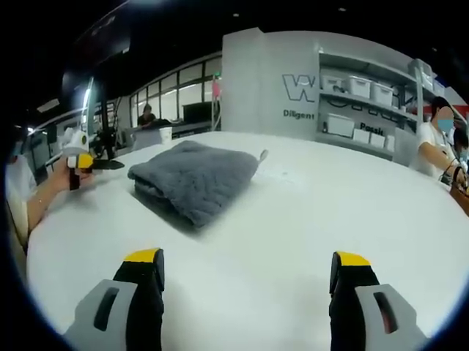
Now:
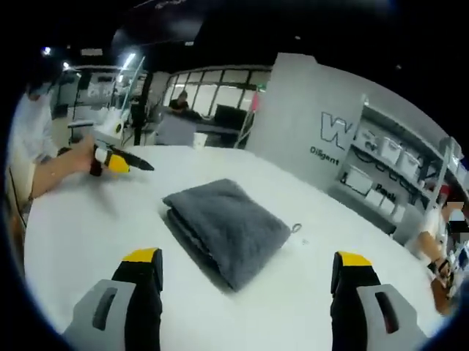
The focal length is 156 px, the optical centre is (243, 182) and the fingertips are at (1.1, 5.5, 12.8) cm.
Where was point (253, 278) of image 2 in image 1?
[222, 213]
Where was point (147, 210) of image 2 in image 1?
[121, 195]
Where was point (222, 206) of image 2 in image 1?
[182, 158]
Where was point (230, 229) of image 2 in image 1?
[189, 172]
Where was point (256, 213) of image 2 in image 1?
[217, 154]
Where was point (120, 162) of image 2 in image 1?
[86, 158]
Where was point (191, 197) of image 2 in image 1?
[152, 163]
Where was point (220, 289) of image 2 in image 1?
[186, 233]
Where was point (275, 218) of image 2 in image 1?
[239, 152]
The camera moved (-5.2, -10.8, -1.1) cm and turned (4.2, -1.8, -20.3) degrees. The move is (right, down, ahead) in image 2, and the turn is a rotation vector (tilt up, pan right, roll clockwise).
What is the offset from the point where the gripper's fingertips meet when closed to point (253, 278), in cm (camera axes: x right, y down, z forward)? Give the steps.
Same point in image 1: (222, 213)
Lens distortion: too large to triangulate
Depth by eye ≈ 22.8 cm
Right of the camera ≈ 1.7 cm
Down from the camera ≈ 16.6 cm
From the fingertips = (right, down, depth) - fingertips = (1.7, 16.6, 22.8) - (1.1, 5.5, 12.8) = (0.6, 11.1, 10.0) cm
Between the fingers? no
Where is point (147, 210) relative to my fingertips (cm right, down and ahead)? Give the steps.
Same point in image 1: (121, 195)
Lens distortion: too large to triangulate
Depth by eye ≈ 27.8 cm
Right of the camera ≈ -20.2 cm
Down from the camera ≈ 6.1 cm
From the fingertips = (right, down, depth) - fingertips = (-20.2, 6.1, 27.8) - (1.1, 5.5, 12.8) = (-21.3, 0.6, 15.0) cm
Between the fingers? no
